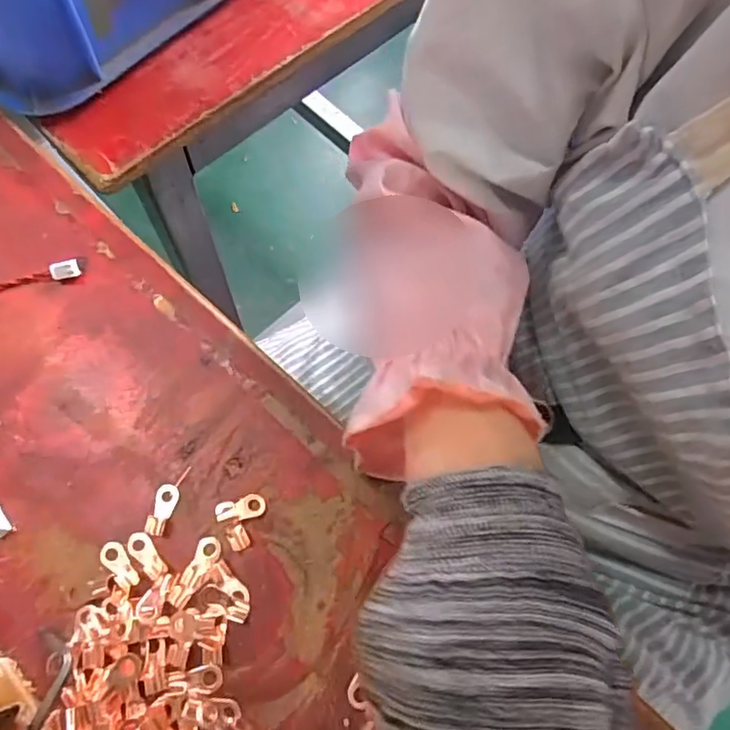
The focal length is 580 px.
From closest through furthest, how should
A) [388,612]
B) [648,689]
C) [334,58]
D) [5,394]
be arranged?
[388,612] < [5,394] < [648,689] < [334,58]

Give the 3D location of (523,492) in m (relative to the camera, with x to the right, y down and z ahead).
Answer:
(0.056, 0.046, 0.213)

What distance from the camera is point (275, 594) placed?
28.3 centimetres

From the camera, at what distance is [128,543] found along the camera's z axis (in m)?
0.285

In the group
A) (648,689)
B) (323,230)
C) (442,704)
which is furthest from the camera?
(323,230)

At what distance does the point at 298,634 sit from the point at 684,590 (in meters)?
0.268

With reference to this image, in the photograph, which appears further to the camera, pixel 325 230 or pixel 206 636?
pixel 325 230

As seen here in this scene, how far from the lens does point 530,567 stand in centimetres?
18.7

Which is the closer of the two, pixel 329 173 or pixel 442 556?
pixel 442 556

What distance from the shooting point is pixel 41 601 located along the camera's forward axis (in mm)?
272

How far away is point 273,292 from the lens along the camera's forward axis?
110.4 cm

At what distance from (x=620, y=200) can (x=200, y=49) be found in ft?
1.117

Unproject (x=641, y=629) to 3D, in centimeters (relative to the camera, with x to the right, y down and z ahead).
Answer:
(18.0, 17.4, 39.5)

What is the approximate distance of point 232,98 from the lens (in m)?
0.409

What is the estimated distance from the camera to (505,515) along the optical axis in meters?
0.206

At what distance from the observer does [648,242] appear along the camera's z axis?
217 millimetres

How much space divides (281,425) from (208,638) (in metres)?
0.110

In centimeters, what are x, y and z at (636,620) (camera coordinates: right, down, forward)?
(17.8, 16.9, 39.7)

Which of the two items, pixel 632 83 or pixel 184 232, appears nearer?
pixel 632 83

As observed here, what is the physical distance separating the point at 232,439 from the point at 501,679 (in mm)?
190

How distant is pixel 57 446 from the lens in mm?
299

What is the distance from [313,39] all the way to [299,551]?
1.204ft

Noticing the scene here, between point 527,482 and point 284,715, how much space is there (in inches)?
6.30
